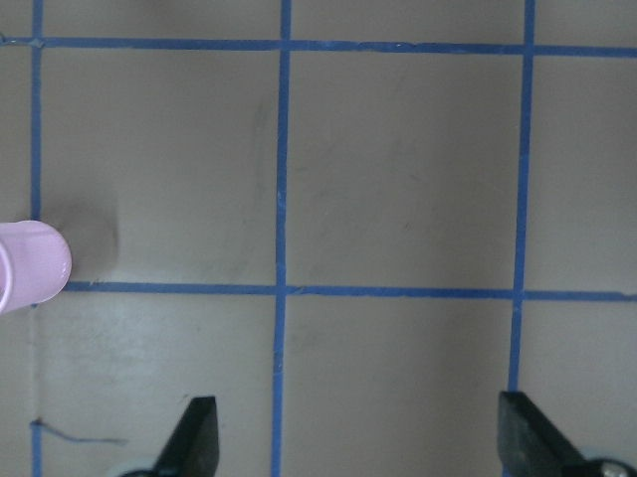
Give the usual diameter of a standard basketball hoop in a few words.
about 18 inches (46 cm)
Does the cup seen at (29, 263) lie beyond 20 cm of the camera? True or false?
True
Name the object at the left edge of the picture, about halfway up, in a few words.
a pink cup on its side
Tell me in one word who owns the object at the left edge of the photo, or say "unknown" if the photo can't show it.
Unknown
How far does the surface at (163, 224) lie from the point of view of this shot? Answer in cm. Digits only.
46.2
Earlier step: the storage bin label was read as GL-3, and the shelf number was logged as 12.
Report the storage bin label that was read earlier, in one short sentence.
The storage bin label was GL-3.
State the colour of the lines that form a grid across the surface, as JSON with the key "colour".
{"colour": "blue"}
